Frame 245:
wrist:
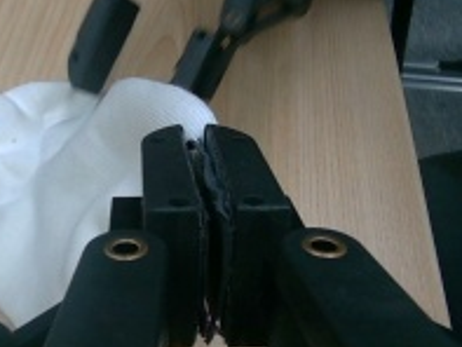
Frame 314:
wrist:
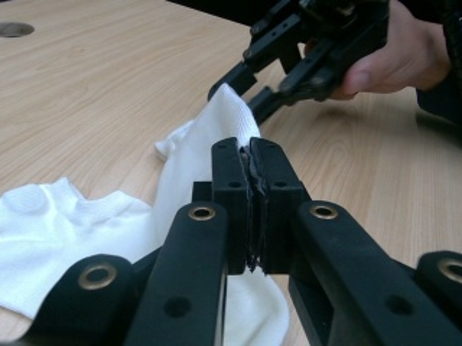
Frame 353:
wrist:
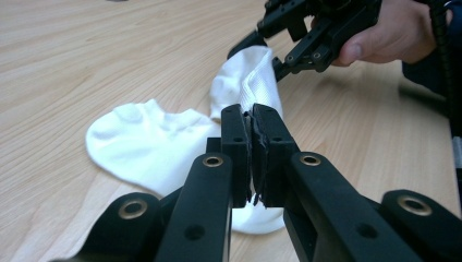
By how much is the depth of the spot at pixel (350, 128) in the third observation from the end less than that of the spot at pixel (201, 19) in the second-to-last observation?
242 mm

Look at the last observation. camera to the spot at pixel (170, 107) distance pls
231 mm

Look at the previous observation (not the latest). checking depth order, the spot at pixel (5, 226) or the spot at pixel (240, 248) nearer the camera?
the spot at pixel (240, 248)

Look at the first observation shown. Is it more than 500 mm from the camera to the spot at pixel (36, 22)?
nope

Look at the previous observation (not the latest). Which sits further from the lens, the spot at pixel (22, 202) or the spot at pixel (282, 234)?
the spot at pixel (22, 202)

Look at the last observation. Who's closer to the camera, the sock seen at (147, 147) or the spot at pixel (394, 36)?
the sock seen at (147, 147)

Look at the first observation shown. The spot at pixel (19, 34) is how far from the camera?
271 mm

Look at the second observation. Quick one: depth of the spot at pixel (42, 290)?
158 mm

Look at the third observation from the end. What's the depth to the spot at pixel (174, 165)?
97 mm

